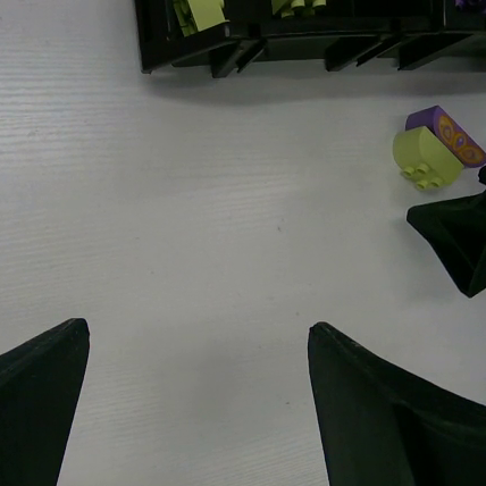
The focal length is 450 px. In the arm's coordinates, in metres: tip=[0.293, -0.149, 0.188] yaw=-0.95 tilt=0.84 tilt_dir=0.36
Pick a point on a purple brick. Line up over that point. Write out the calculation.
Purple brick: at (434, 118)
Going straight down, the gripper lands at: (135, 284)
Error right in the picture ≈ 0.213 m
Error up in the picture ≈ 0.122 m
Picture right, in the arm's axes = (cos(yaw), sin(yaw)) = (cos(-0.95), sin(-0.95)) = (0.582, -0.813)
Picture up, in the arm's axes = (-sin(yaw), cos(yaw)) = (0.813, 0.582)
Move = error right × picture right + error up × picture up = 0.213 × (0.582, -0.813) + 0.122 × (0.813, 0.582) = (0.223, -0.102) m
New position = tip + move = (0.293, -0.149) + (0.223, -0.102) = (0.516, -0.251) m
Distance to move = √(0.223² + (-0.102)²) = 0.245 m
Lined up to begin with (within 0.02 m)? 0.245 ≥ 0.02, so no
